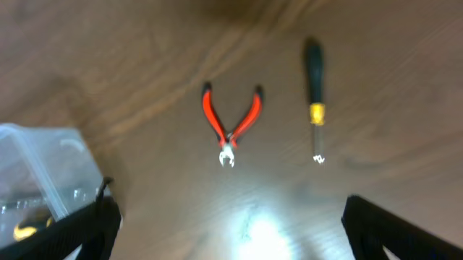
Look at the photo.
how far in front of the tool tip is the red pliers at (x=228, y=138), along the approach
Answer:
Still 8.4 inches.
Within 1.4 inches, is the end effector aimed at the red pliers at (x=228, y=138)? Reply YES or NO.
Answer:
NO.
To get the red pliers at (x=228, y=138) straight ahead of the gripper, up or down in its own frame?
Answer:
The gripper should go down.
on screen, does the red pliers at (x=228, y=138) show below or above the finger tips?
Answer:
The red pliers at (x=228, y=138) appears above the finger tips in the 2D image.
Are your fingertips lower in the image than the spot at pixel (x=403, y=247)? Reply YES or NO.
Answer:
NO.
